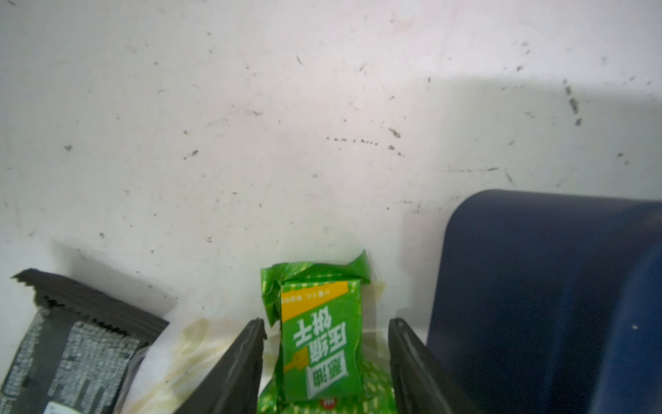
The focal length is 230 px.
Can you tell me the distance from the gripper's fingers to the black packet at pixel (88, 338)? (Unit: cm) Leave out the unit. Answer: 9.1
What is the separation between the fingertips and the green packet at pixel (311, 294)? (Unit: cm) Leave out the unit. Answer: 1.9
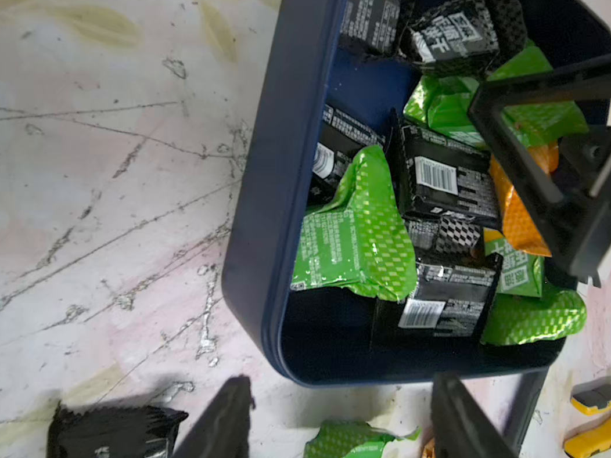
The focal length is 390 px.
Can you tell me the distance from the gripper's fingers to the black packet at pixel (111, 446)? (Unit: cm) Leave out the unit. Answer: 10.9
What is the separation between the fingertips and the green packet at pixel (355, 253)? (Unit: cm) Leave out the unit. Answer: 8.1
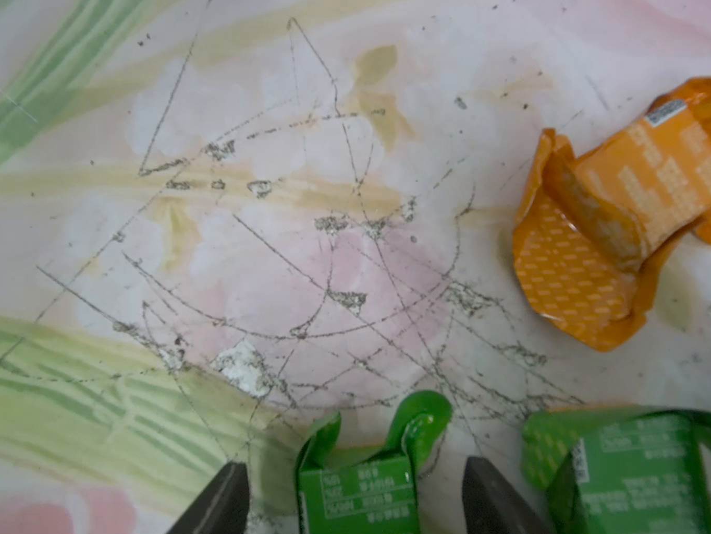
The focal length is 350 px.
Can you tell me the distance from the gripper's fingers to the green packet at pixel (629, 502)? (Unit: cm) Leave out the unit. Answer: 7.2
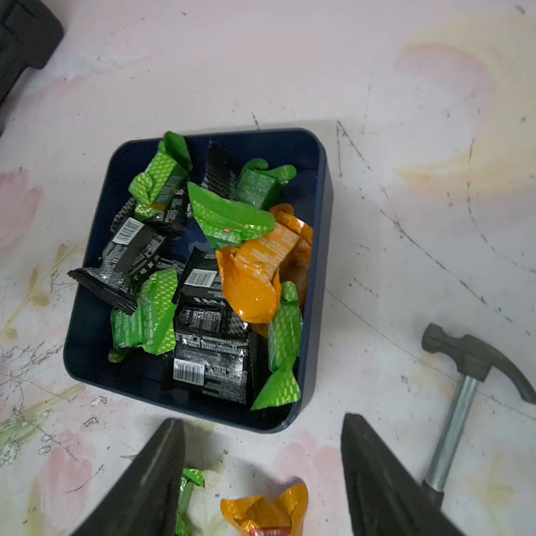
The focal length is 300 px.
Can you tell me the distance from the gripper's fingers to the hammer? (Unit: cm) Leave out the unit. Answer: 15.8
